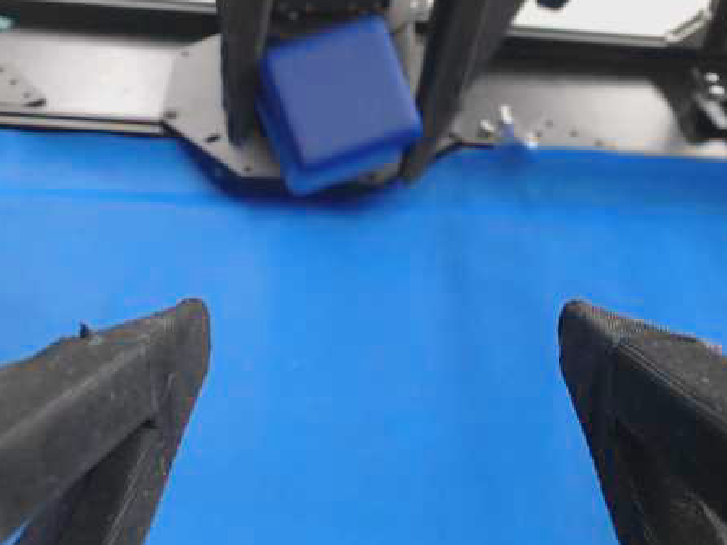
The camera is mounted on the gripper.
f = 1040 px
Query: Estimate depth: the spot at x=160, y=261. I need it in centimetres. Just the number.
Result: 61.5
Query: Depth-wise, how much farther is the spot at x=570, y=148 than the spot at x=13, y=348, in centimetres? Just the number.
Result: 13.1
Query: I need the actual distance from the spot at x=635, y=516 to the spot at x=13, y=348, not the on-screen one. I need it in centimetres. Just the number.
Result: 48.0
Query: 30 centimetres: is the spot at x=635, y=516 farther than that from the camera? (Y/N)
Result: N
